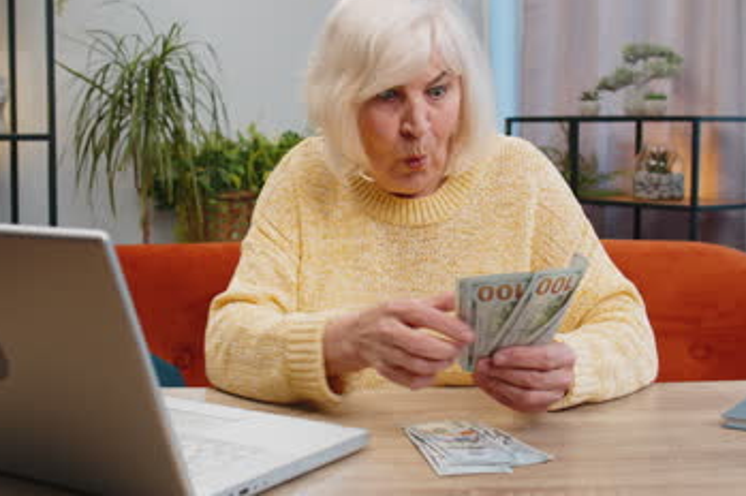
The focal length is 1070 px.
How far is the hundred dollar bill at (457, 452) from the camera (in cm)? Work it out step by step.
Edge pixels: (405, 428), (513, 470)
Real span ≈ 11.6 cm
Span in the image = sqrt((513 - 405)^2 + (470 - 428)^2) = 116 px
Distance from the camera = focal length * real span / span in the image = 1070 * 11.6 / 116 = 107.0 cm
